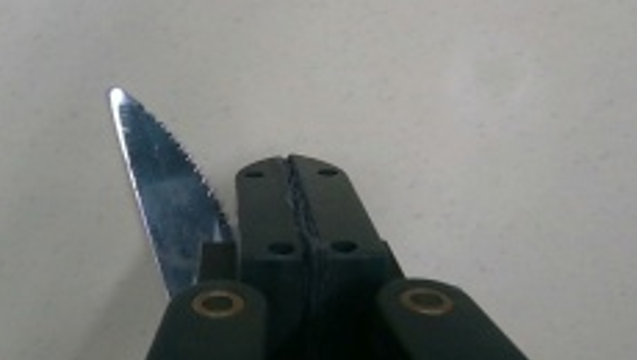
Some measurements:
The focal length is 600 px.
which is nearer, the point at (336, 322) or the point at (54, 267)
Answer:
the point at (336, 322)
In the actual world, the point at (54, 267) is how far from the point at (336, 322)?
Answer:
approx. 2.2 in
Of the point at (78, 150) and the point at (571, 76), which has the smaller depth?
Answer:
the point at (78, 150)
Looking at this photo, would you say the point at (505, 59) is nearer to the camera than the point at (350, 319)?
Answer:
no
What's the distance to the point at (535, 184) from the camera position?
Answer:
approx. 4.9 in
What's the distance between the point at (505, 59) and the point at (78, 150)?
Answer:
approx. 3.4 in
